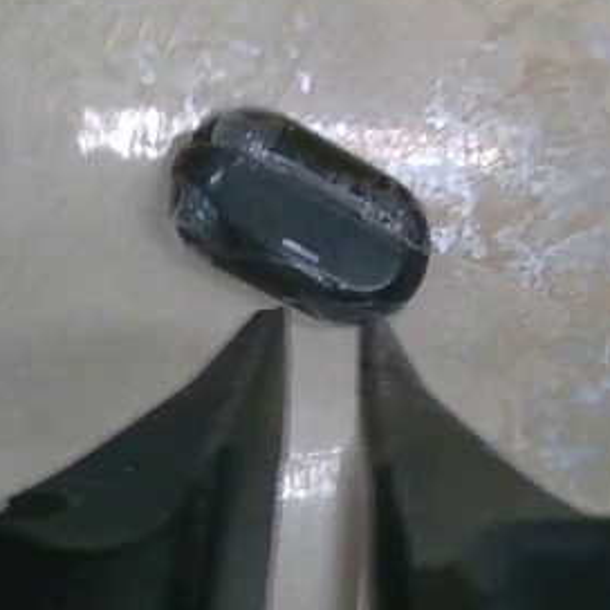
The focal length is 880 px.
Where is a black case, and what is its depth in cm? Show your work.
Location: (299, 214)
Edges: (173, 149), (419, 283)
Span in pixels = √((419 − 173)² + (283 − 149)²) = 280 px
Actual span ≈ 6.6 cm
Depth = focal length × actual span / span in pixels = 880 × 6.6 / 280 = 20.7 cm
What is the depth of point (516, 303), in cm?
24.7
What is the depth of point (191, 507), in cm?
7.0
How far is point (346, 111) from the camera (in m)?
0.231
